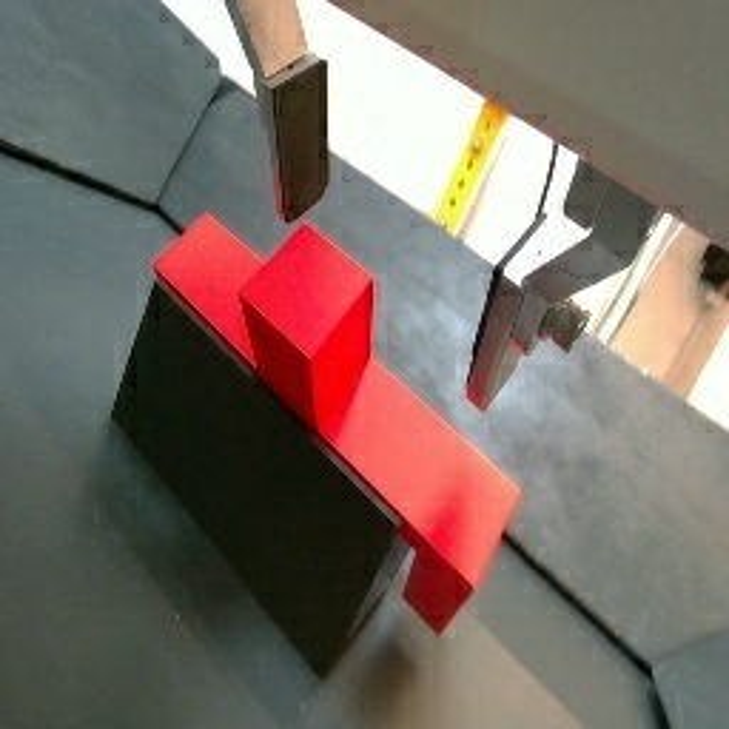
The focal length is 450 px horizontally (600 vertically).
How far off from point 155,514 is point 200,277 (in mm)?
71

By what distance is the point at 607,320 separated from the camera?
2.558 ft

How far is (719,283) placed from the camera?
11.081 ft

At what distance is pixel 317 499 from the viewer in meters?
0.148

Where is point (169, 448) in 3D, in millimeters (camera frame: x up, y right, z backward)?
(-24, -73, -174)

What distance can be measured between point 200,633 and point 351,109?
3.817 ft

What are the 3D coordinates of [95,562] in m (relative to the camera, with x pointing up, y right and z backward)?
(-0.044, -0.078, -0.132)

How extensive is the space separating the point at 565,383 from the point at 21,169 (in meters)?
0.482

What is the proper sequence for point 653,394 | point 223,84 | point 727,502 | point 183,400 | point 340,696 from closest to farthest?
1. point 340,696
2. point 183,400
3. point 727,502
4. point 653,394
5. point 223,84

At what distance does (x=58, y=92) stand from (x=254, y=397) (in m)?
0.382

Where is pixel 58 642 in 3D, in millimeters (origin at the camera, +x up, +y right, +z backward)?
(-51, -74, -110)

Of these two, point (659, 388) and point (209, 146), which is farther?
point (209, 146)

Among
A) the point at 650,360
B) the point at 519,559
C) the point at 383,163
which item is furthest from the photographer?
the point at 650,360

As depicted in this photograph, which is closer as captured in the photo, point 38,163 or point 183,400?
point 183,400

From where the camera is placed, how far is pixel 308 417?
0.491 feet

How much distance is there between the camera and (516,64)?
0.064 meters

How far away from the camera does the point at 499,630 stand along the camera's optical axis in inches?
9.39

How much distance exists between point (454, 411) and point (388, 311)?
10.0 cm

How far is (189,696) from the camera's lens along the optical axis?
0.118 m

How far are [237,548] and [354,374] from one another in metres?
0.064

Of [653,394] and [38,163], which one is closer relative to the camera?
[38,163]

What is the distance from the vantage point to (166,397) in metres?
0.175

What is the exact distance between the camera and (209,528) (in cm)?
16.6
